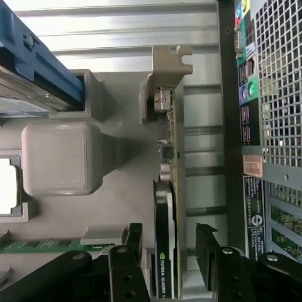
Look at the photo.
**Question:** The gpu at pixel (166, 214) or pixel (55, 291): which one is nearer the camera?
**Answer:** pixel (55, 291)

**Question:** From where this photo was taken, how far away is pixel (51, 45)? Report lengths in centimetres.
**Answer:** 24.3 cm

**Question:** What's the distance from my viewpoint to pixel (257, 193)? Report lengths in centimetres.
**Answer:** 22.4 cm

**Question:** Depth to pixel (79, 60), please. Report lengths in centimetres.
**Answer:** 24.2 cm

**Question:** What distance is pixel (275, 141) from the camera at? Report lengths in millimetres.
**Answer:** 165 mm

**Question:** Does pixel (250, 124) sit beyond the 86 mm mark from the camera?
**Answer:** yes

